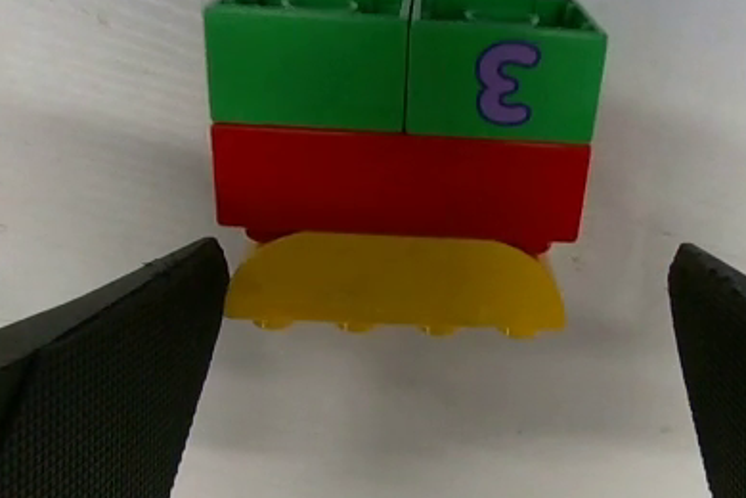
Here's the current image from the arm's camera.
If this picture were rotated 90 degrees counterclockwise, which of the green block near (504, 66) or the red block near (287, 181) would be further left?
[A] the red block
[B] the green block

B

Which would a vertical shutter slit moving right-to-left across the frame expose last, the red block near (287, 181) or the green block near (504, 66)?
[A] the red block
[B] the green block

A

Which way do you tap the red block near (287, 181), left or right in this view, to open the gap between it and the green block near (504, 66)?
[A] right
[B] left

B

